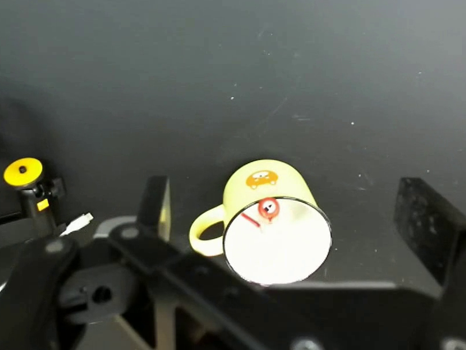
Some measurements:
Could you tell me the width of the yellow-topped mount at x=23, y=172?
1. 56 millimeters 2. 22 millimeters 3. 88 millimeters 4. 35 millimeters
4
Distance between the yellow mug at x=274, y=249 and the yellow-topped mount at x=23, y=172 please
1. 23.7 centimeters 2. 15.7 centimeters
1
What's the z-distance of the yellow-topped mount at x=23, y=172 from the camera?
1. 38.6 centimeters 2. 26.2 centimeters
1
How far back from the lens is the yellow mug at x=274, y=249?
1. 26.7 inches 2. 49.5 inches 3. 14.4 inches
3
